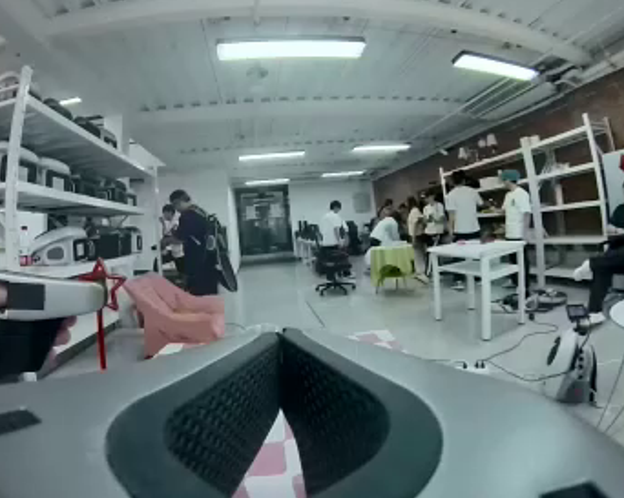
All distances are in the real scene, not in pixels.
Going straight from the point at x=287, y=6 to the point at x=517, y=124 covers 4.09 m.
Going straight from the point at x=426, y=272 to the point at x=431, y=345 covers 2.54 m.
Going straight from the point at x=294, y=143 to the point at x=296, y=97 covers 1.63 m.
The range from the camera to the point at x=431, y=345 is 2.41 m.
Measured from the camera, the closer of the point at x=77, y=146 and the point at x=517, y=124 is the point at x=77, y=146.
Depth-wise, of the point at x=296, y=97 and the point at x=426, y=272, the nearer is the point at x=296, y=97.
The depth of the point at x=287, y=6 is 1.46 m.
